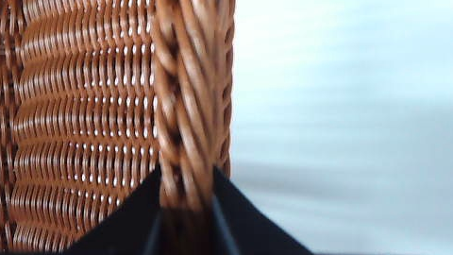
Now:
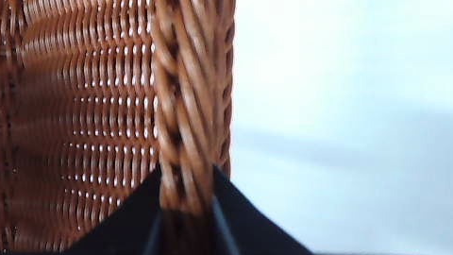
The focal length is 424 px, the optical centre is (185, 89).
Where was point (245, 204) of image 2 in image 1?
on the gripper
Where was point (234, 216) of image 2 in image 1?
on the gripper
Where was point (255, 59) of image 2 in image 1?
hidden
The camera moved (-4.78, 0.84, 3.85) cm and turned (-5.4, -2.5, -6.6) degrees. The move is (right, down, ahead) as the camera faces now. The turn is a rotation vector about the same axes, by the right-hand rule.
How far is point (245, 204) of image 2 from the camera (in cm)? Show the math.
Match in image 1: it moves with the camera, so can't triangulate
Depth ≈ 10.1 cm
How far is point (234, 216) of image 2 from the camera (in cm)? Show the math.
Match in image 1: it moves with the camera, so can't triangulate
Depth ≈ 9.5 cm
